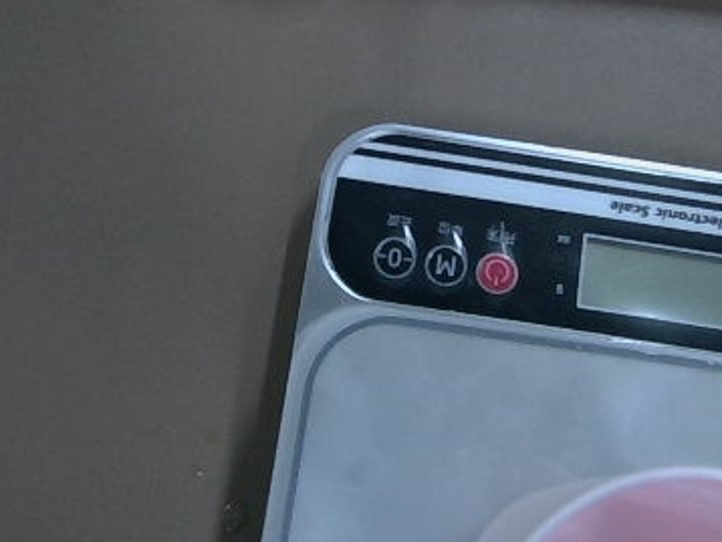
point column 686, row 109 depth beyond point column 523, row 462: 5.0 cm
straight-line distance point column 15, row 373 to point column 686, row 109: 21.9 cm
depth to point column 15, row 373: 27.9 cm
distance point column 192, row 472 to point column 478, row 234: 10.7 cm
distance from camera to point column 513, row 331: 24.8 cm
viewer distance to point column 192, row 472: 27.7 cm
